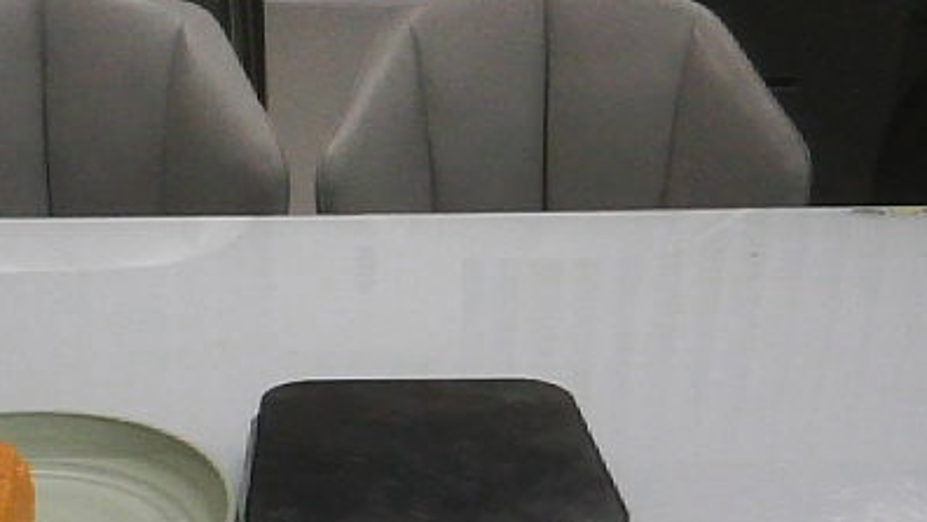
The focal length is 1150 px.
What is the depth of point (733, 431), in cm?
56.9
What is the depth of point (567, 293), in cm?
77.2
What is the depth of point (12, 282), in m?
0.81
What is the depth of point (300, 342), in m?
0.69
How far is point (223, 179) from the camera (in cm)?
113.9
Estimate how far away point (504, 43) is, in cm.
122.5
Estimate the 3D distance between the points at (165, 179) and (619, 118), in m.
0.47
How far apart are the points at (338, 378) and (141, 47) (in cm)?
69.4
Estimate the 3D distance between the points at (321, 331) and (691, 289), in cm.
25.9
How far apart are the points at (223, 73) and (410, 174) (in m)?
0.22
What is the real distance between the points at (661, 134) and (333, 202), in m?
0.35
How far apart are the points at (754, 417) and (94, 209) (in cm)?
81.0
